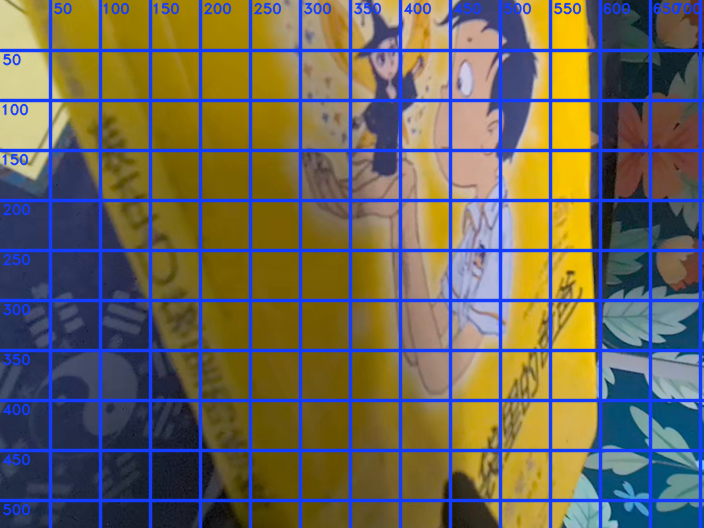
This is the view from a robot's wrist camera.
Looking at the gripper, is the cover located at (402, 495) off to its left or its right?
right
